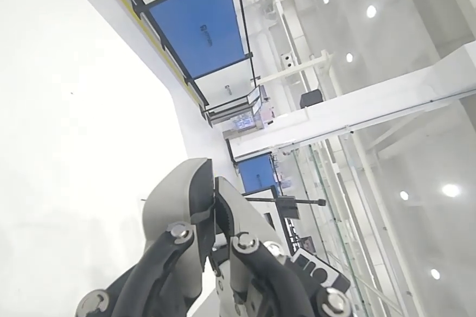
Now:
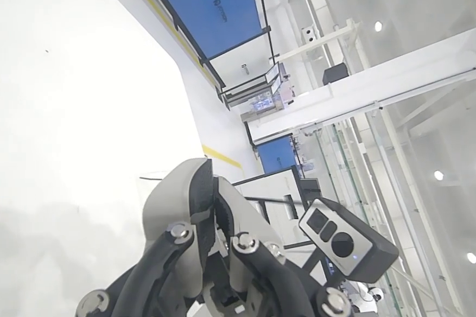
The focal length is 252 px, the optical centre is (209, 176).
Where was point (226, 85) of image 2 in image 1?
[209, 103]
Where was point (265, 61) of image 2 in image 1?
[247, 83]
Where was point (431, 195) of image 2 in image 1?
[398, 214]
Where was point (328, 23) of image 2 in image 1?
[305, 52]
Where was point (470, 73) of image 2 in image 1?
[428, 105]
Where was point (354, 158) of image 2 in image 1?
[329, 177]
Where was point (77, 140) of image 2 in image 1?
[92, 164]
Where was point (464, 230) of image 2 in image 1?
[428, 248]
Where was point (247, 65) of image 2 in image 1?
[230, 87]
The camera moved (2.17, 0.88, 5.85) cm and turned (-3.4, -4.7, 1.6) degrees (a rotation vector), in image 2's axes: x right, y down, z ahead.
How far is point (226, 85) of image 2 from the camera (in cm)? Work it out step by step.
Match in image 1: (209, 103)
Lens distortion: small
Corrected for the turn = (209, 103) rotated by (3.4, 4.7, -1.6) degrees = (228, 86)
Parallax in x = 228 - 226 = 2 px, too small to triangulate
Estimated depth ≈ 397.8 cm
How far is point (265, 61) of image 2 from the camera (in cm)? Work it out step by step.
Match in image 1: (247, 83)
Lens distortion: small
Corrected for the turn = (247, 83) rotated by (3.4, 4.7, -1.6) degrees = (267, 63)
Parallax in x = 267 - 265 = 2 px, too small to triangulate
Estimated depth ≈ 360.4 cm
